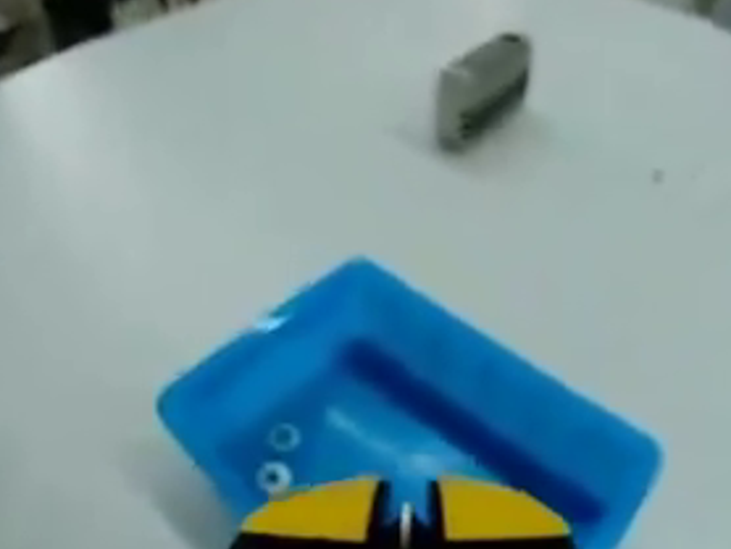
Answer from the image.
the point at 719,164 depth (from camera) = 42.4 cm
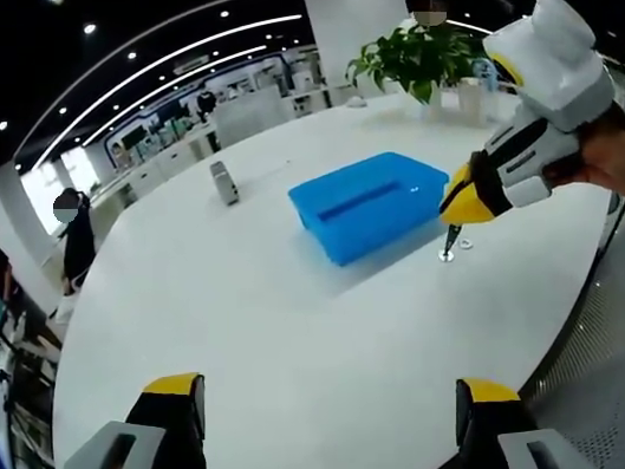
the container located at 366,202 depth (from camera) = 34.4 cm
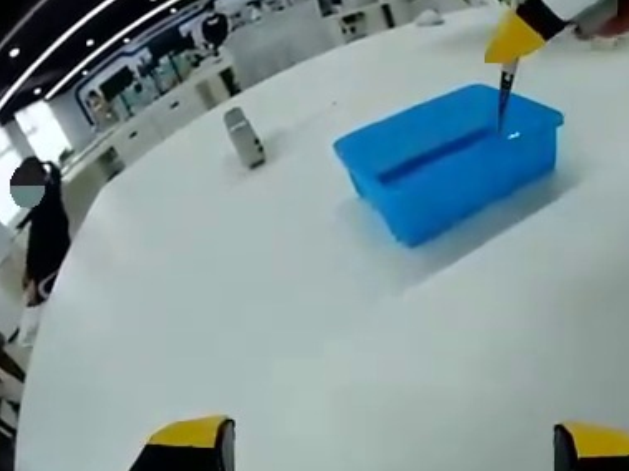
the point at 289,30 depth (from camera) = 139.7 cm
